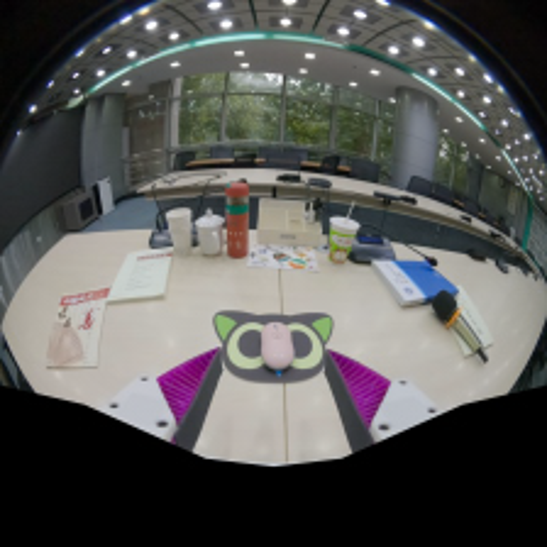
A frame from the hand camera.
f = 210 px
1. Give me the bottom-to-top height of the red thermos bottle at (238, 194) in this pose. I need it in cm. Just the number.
20.9
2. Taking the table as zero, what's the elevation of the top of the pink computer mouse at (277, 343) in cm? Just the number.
3.4
